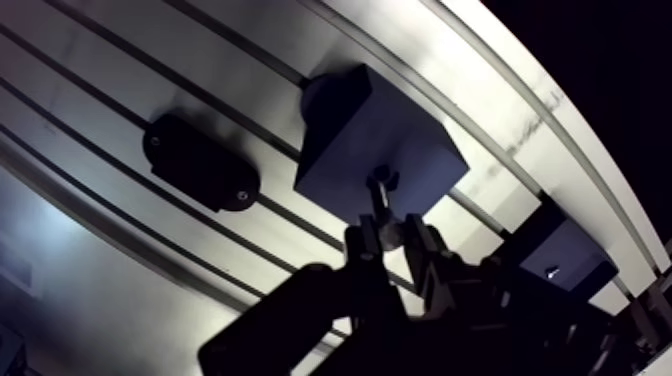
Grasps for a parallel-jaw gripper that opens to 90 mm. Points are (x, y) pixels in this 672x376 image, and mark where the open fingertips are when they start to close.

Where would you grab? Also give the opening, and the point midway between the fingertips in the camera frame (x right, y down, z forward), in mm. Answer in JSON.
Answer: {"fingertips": [[538, 275], [592, 221]], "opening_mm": 79, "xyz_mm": [239, 57, 318]}

